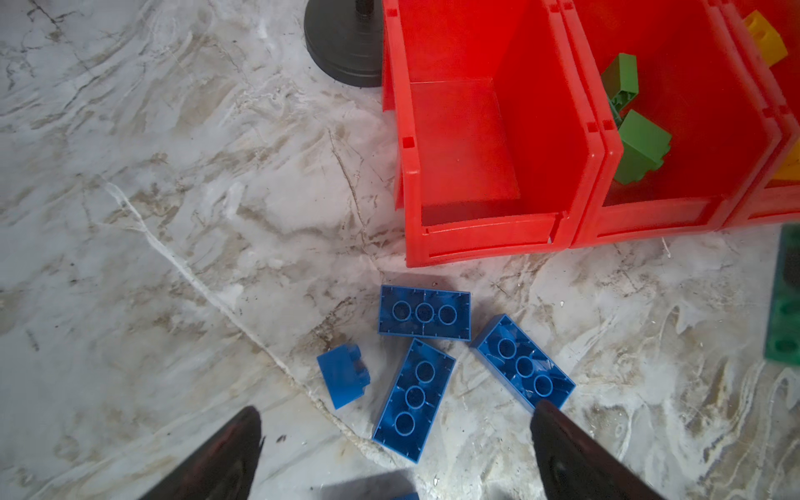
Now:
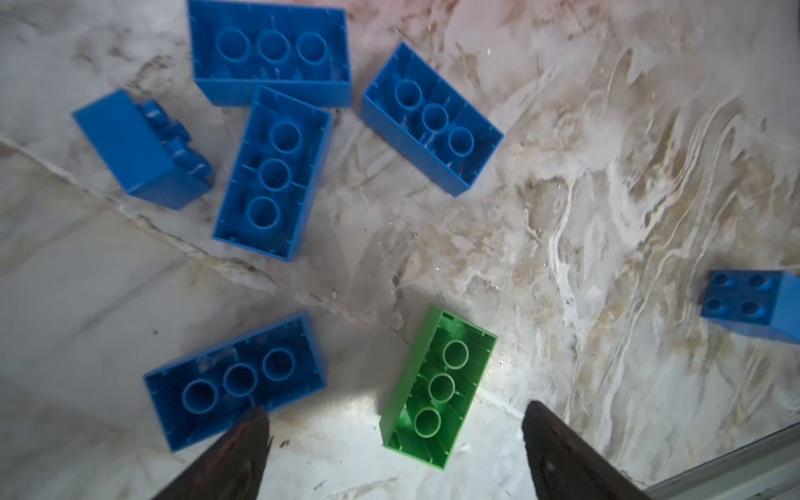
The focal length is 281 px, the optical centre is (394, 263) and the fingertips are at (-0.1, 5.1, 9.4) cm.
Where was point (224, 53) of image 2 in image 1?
[396, 316]
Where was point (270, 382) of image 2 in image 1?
out of view
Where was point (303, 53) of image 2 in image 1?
[441, 318]
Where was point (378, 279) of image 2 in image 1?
[469, 473]
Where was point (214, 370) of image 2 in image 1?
out of view
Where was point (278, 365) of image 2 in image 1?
out of view
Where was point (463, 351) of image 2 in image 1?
out of view
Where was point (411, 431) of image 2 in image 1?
out of view
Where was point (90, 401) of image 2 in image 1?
out of view
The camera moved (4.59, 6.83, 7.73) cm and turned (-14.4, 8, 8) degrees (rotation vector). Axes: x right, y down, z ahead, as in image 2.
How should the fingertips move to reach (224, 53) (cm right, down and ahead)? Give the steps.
In image 1: (396, 316)
Lens distortion: small, but non-square pixels can throw off triangulation
Estimated depth ≈ 11.9 cm
Right of the camera ≈ -7.2 cm
Down from the camera ≈ -8.3 cm
From the fingertips = (right, down, depth) − fingertips = (-7.2, -8.3, 11.9) − (-0.1, 5.1, 9.4) = (-7.1, -13.4, 2.5) cm
Between the fingers? no
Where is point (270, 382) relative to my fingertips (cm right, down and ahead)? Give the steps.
In image 1: out of view, so can't triangulate
Estimated depth ≈ 12.7 cm
Right of the camera ≈ -5.6 cm
Down from the camera ≈ 5.0 cm
From the fingertips = (right, down, depth) − fingertips = (-5.6, 5.0, 12.7) − (-0.1, 5.1, 9.4) = (-5.5, -0.1, 3.3) cm
Between the fingers? no
